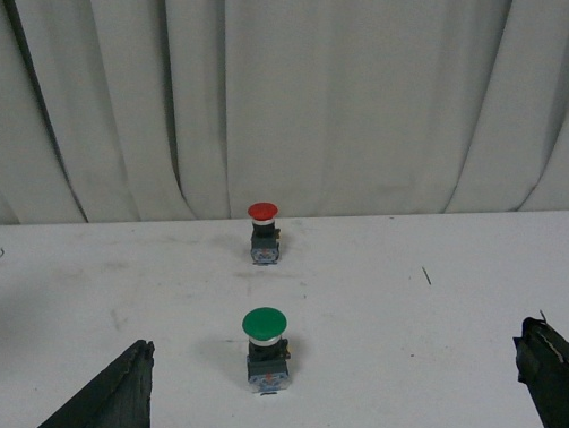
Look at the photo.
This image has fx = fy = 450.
The range from the camera to the surface at (336, 268) is 58.0 cm.
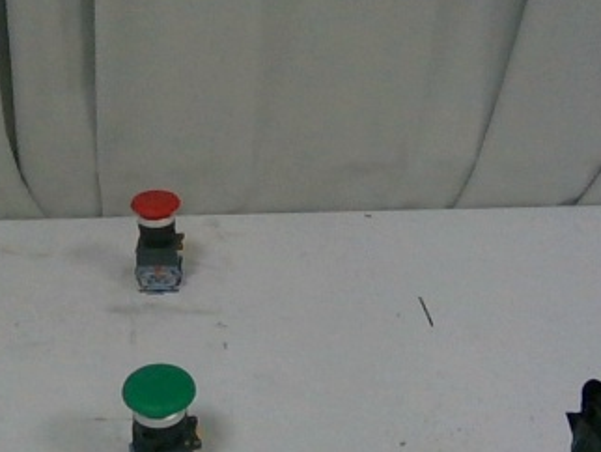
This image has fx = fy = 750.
The range from the camera to the surface at (400, 197) is 71.3 cm.
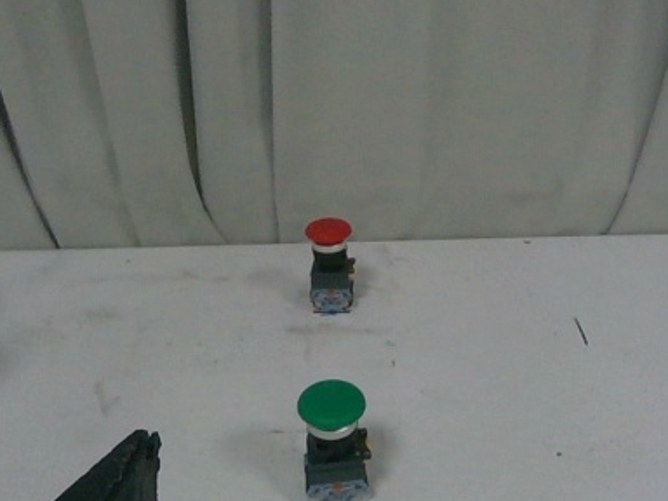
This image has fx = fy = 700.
The range from the camera to the surface at (101, 338) is 58.1 cm.
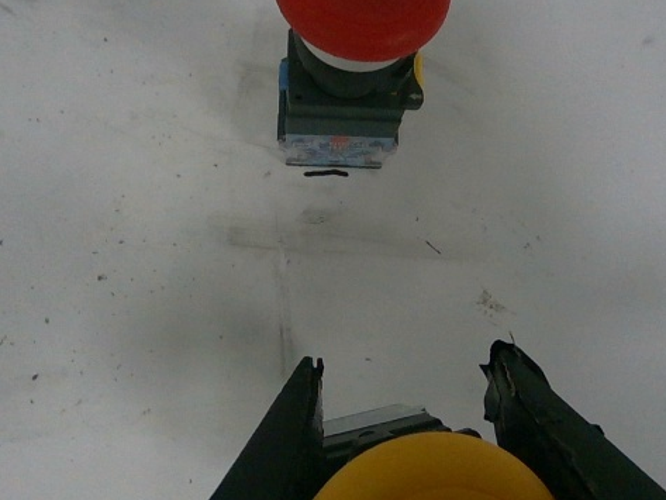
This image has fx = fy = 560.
The range from the camera to the surface at (306, 169) is 18.5 cm.
